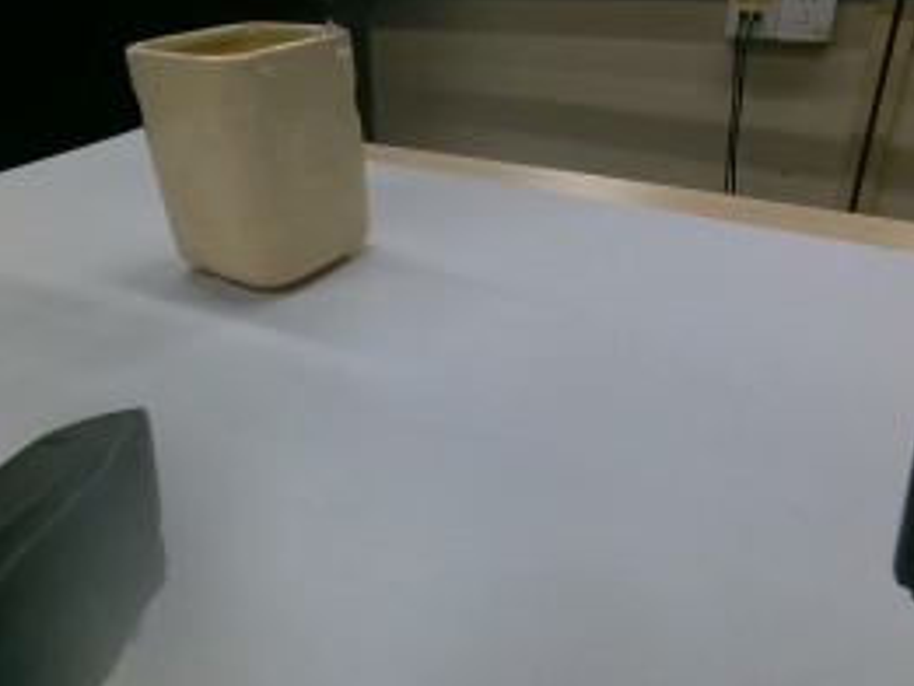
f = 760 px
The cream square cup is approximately 3.8 in in width.
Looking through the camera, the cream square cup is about 12.3 in away.
